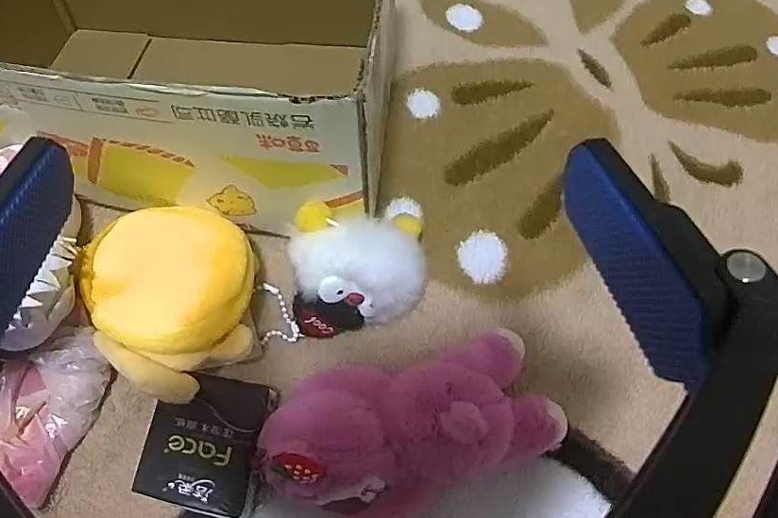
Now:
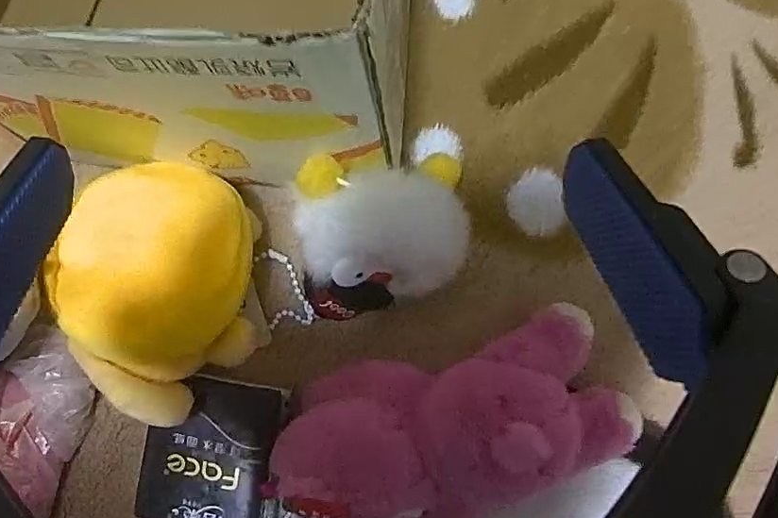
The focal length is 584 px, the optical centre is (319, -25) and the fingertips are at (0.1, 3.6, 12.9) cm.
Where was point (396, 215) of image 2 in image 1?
[373, 247]
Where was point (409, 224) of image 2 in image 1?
[382, 255]
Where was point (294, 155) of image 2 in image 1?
[294, 200]
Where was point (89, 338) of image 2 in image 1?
[115, 329]
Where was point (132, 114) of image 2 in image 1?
[173, 158]
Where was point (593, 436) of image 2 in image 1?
[523, 427]
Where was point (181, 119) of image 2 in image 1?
[213, 164]
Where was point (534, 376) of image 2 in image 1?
[476, 375]
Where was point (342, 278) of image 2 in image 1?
[326, 294]
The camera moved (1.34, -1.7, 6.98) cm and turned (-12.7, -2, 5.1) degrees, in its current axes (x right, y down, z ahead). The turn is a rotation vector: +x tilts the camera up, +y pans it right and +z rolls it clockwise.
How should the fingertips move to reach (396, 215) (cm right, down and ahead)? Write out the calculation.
Same point in image 1: (373, 247)
Lens distortion: too large to triangulate
Estimated depth ≈ 17.4 cm
Right of the camera ≈ 2.5 cm
Down from the camera ≈ 7.7 cm
Offset = (right, down, depth) - fingertips = (2.5, 7.7, 17.4) - (0.1, 3.6, 12.9) = (2.4, 4.1, 4.5) cm
Between the fingers? no
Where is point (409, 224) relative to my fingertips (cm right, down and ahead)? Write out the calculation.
Same point in image 1: (382, 255)
Lens distortion: too large to triangulate
Estimated depth ≈ 17.3 cm
Right of the camera ≈ 2.9 cm
Down from the camera ≈ 8.0 cm
Offset = (right, down, depth) - fingertips = (2.9, 8.0, 17.3) - (0.1, 3.6, 12.9) = (2.8, 4.4, 4.4) cm
Between the fingers? no
